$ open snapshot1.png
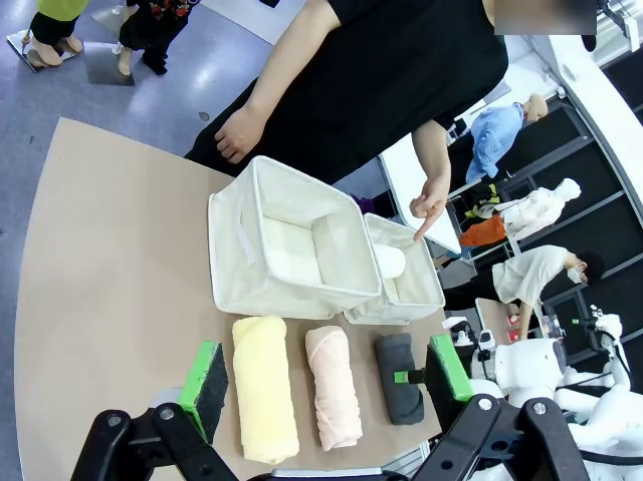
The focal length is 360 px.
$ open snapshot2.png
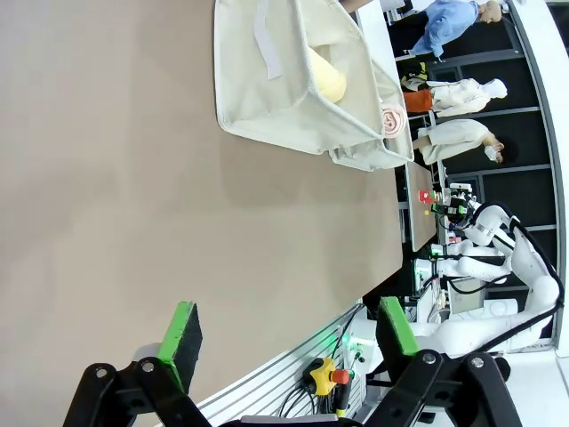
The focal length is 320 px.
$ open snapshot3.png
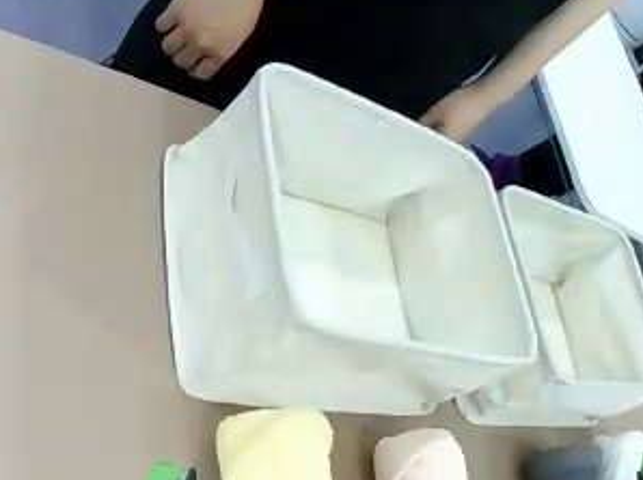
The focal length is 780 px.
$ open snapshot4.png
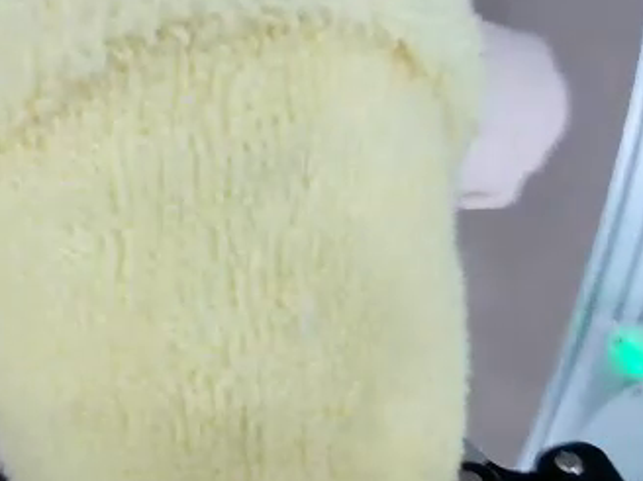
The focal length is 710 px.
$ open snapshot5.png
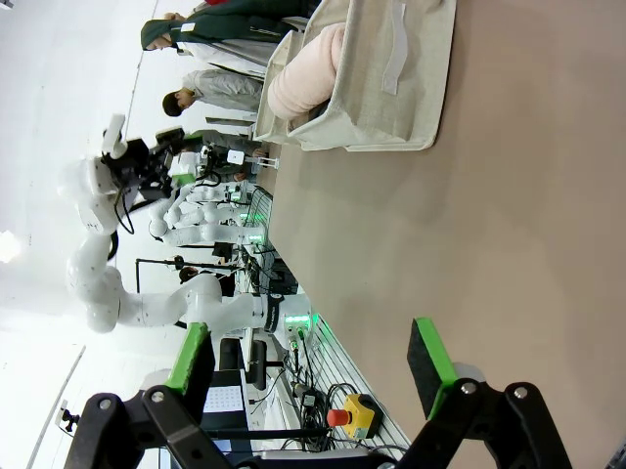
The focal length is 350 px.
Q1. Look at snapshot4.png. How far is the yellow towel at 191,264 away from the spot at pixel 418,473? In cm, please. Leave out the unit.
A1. 4.1

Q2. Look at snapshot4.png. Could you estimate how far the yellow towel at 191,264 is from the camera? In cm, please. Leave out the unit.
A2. 7.1

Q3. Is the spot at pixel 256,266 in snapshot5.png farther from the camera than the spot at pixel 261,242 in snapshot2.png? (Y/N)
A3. Y

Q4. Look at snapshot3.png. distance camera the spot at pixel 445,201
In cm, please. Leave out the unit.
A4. 74.9

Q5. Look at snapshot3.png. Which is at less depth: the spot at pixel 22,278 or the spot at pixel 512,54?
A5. spot at pixel 22,278

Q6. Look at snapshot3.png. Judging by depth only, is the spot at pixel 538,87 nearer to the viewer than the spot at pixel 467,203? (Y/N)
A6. N

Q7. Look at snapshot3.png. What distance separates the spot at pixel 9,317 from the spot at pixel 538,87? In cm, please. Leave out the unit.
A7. 112.3

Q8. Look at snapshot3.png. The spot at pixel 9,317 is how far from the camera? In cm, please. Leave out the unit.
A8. 48.6

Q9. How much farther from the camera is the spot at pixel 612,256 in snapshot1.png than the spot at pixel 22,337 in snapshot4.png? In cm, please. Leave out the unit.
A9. 333.2

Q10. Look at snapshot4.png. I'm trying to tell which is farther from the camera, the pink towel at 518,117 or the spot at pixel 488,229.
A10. spot at pixel 488,229

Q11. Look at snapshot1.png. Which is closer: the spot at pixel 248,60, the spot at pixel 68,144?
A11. spot at pixel 68,144

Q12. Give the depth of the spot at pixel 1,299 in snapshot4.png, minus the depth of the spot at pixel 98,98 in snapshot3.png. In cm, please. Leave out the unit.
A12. -54.8

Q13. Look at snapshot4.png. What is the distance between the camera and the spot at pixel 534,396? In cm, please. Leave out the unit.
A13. 39.4

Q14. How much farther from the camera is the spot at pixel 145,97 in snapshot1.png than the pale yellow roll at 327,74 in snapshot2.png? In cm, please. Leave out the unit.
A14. 116.6

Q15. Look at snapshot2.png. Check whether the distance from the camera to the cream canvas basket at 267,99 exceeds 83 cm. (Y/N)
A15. N

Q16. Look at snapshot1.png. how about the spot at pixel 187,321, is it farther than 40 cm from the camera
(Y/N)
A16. Y

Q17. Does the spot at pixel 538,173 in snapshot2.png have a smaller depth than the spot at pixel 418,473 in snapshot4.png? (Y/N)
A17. N

